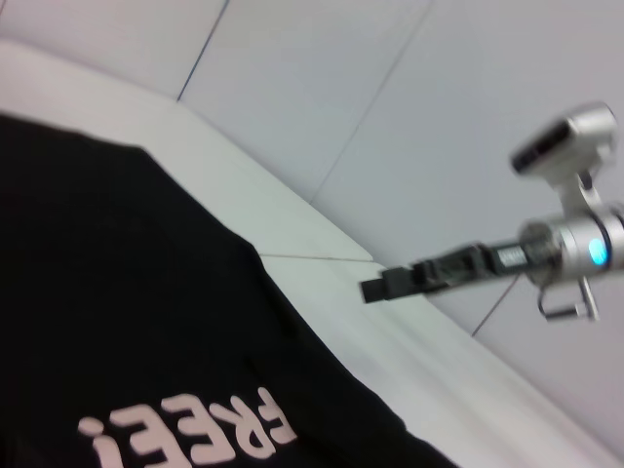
What's the distance to the blue light seen at (x=596, y=253) from the camera position, in inches? A rough figure will do.

19 inches

What's the distance to pixel (x=77, y=416) from the camera position, in inches? A rough figure will do.

13 inches

What's the distance to pixel (x=138, y=182) from the camera position, in inches? A rough figure will do.

26 inches

What's the distance to pixel (x=466, y=343) from the camera position, in inches? A rough figure will do.

34 inches

